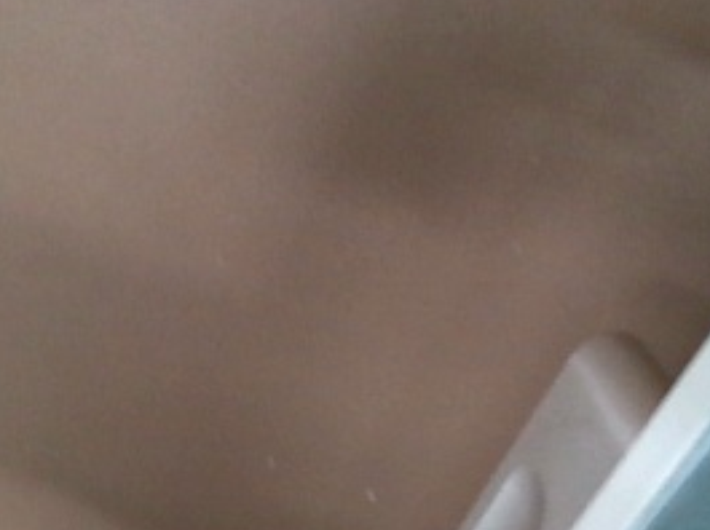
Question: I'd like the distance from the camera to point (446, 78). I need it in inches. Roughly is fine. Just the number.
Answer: 7

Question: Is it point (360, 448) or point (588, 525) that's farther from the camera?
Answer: point (360, 448)

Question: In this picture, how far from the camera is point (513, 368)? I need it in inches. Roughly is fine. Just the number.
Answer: 8

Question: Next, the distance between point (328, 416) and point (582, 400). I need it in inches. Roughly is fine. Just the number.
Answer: 3

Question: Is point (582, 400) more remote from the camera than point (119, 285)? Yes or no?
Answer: no

